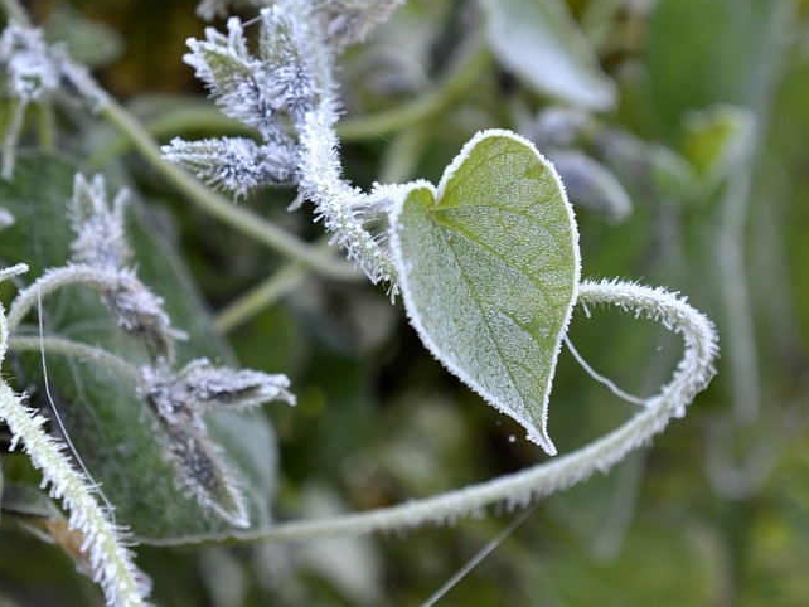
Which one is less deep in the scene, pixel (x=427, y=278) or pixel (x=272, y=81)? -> Pixel (x=427, y=278)
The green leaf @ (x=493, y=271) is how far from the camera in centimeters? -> 18.3 cm
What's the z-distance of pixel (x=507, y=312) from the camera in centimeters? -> 18.1 cm
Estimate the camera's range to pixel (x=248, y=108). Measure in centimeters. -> 20.2 cm
